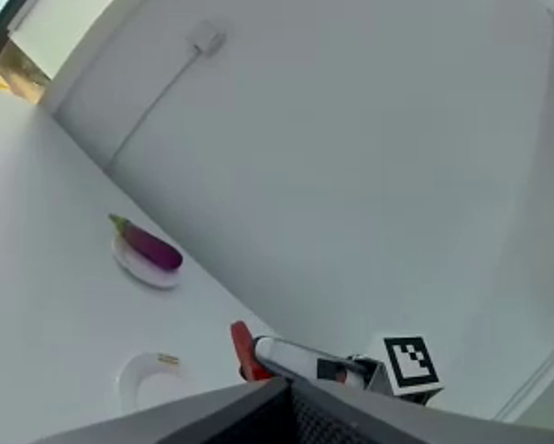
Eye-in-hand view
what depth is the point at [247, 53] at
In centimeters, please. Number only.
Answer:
78.1
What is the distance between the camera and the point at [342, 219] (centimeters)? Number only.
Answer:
83.5
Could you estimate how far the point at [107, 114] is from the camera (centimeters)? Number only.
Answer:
79.8
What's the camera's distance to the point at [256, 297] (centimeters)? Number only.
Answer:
86.5
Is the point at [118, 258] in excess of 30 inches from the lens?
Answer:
Nope.
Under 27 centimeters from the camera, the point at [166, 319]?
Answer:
Nope.
